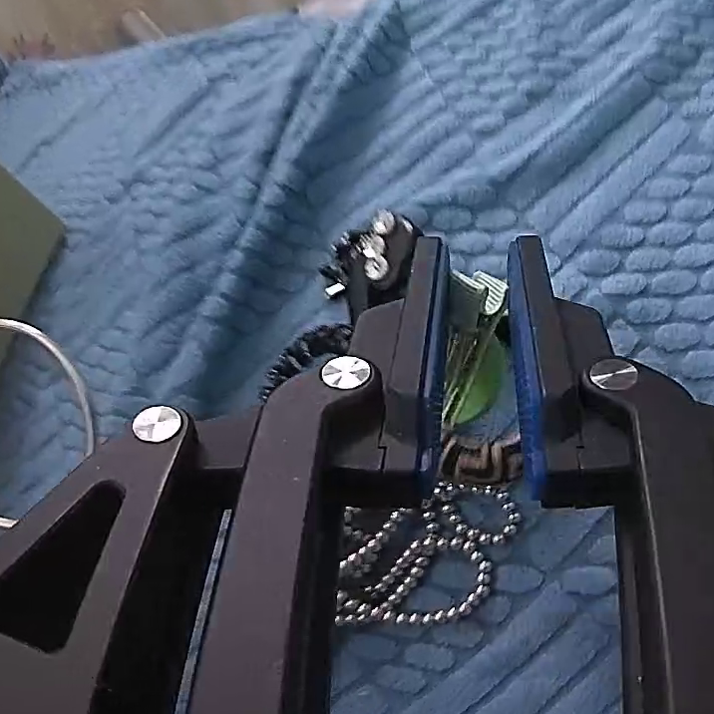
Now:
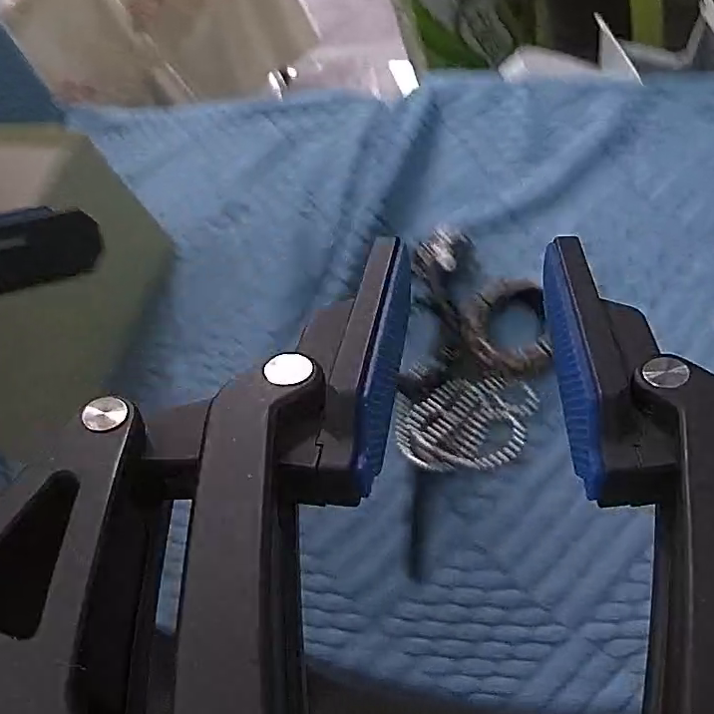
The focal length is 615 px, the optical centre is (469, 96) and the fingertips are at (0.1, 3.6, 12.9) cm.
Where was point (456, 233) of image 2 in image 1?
[401, 224]
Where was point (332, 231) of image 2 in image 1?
[231, 210]
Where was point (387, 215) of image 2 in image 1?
[308, 187]
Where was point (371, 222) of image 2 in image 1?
[283, 197]
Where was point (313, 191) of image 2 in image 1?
[221, 156]
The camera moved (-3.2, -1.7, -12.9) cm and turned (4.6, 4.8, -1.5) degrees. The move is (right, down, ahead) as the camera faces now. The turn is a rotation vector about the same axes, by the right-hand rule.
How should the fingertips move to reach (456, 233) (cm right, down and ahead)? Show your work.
Match in image 1: (401, 224)
Lens distortion: small
Without the rotation = (401, 224) rotated by (-4.6, -4.8, 1.5) degrees = (342, 276)
Disparity in x = 342 − 456 = -114 px
Pixels from centre = 342 − 469 = -127 px
Depth = (focal length × move right − pixels from centre × move ahead) / disparity = (615 × (-3.2) − (-127) × (-12.9)) / (-114) = (-1968 − 1638.3) / (-114) = -3606.3 / (-114) = 31.6 cm
Right of the camera = (x − centre x) × depth / focal length = (456 − 469) × 31.6 / 615 = -0.7 cm
Down from the camera = (y − centre y) × depth / focal length = (233 − 96) × 31.6 / 615 = 7.0 cm
From the fingertips = (right, down, depth) − fingertips = (-0.7, 7.0, 31.6) − (0.1, 3.6, 12.9) = (-0.8, 3.4, 18.7) cm
Between the fingers? no
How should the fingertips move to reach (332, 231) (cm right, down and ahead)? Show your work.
Match in image 1: (231, 210)
Lens distortion: large, but it has little effect on this depth
Without the rotation = (231, 210) rotated by (-4.6, -4.8, 1.5) degrees = (161, 260)
Disparity in x = 161 − 332 = -171 px
Pixels from centre = 161 − 469 = -308 px
Depth = (focal length × move right − pixels from centre × move ahead) / disparity = (615 × (-3.2) − (-308) × (-12.9)) / (-171) = (-1968 − 3973.2) / (-171) = -5941.2 / (-171) = 34.7 cm
Right of the camera ≈ -8.0 cm
Down from the camera ≈ 7.9 cm
From the fingertips = (right, down, depth) − fingertips = (-8.0, 7.9, 34.7) − (0.1, 3.6, 12.9) = (-8.1, 4.3, 21.8) cm
Between the fingers? no
